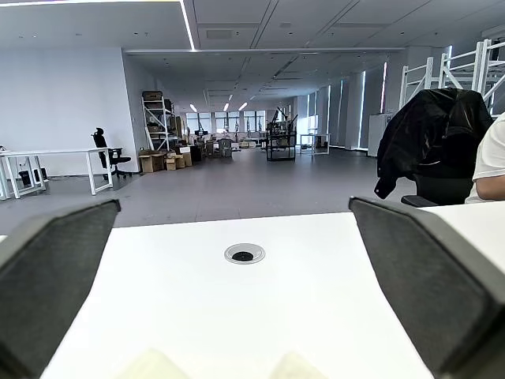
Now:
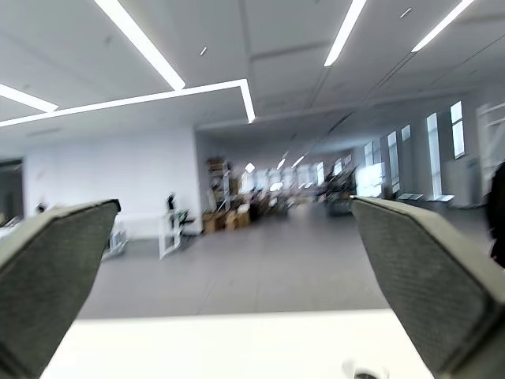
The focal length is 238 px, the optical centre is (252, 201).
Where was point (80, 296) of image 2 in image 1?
on the gripper
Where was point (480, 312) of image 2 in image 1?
on the gripper
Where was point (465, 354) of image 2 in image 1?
on the gripper
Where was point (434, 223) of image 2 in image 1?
on the gripper
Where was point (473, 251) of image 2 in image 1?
on the gripper
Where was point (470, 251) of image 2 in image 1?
on the gripper
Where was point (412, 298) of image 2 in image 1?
on the gripper
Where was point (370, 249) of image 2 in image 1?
on the gripper
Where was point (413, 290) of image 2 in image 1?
on the gripper
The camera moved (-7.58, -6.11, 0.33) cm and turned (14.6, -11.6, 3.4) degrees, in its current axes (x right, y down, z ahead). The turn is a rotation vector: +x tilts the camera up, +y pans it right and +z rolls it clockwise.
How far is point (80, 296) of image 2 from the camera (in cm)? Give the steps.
Same point in image 1: it moves with the camera, so can't triangulate
Depth ~ 7.4 cm
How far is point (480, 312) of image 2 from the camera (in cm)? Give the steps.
Same point in image 1: it moves with the camera, so can't triangulate
Depth ~ 4.6 cm
